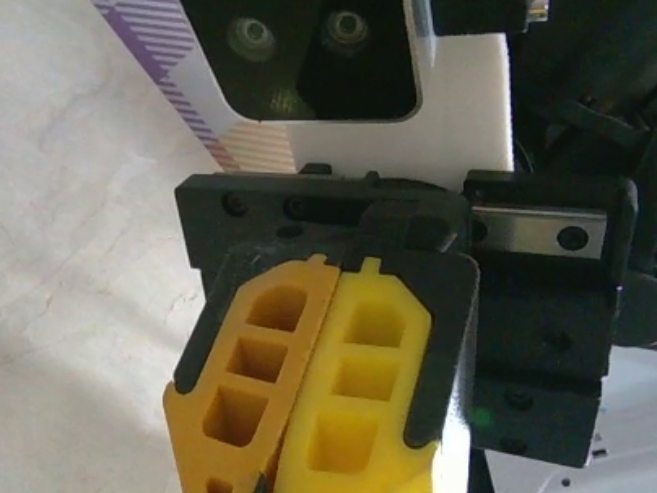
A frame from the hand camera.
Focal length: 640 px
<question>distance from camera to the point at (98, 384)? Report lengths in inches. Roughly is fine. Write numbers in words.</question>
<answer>fifteen inches</answer>
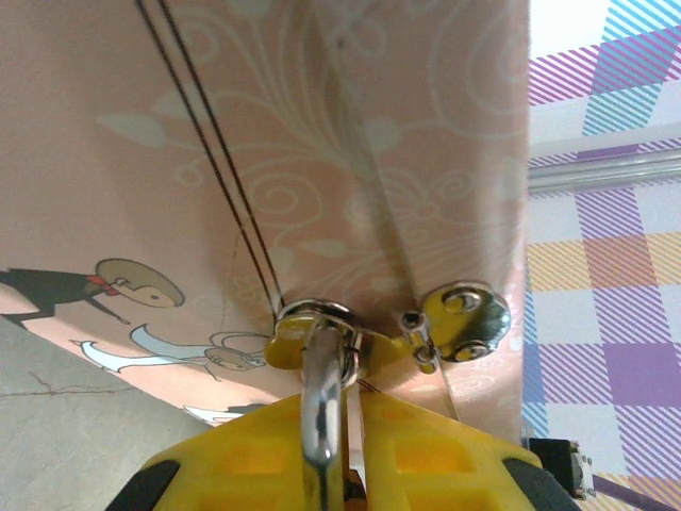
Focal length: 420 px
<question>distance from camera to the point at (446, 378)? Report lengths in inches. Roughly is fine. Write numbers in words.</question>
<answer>four inches</answer>
